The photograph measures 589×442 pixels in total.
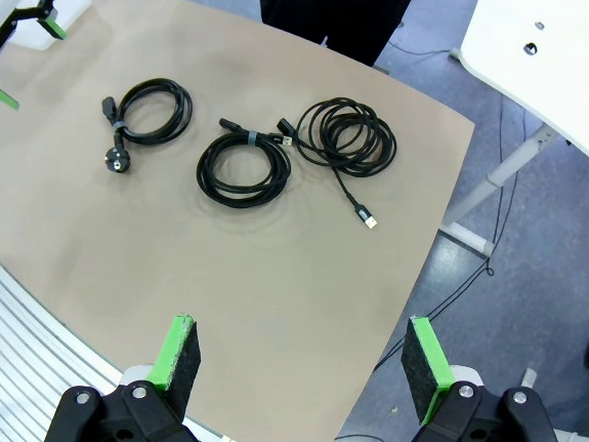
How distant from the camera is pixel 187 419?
0.540 m

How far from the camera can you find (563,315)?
52.92 inches

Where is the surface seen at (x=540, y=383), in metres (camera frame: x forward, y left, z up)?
(1.250, -1.069, -0.693)

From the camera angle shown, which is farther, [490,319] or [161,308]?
[490,319]

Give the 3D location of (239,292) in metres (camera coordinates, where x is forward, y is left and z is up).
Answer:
(0.470, 0.071, -0.092)

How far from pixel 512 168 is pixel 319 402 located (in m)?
0.857

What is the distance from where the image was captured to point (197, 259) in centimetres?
48.1

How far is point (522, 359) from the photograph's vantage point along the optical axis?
128.5 centimetres

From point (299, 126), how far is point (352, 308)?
0.269 m

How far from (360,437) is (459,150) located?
44.43 inches

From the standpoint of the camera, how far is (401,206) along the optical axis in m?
0.516

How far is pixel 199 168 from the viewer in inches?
19.65

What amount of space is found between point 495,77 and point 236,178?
1.811 ft

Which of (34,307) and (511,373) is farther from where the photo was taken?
(511,373)

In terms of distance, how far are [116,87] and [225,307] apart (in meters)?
0.422

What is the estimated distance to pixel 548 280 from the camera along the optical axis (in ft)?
4.576

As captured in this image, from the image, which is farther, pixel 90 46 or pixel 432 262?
pixel 432 262

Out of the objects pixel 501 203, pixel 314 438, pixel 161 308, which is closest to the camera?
pixel 314 438

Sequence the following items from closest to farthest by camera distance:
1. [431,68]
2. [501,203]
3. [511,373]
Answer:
[511,373]
[501,203]
[431,68]

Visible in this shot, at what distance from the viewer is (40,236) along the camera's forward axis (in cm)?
48.1

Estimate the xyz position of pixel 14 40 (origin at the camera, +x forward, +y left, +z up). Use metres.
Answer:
(0.580, 0.613, 0.402)

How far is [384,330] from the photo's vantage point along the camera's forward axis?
0.461 metres

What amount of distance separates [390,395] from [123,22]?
56.04 inches
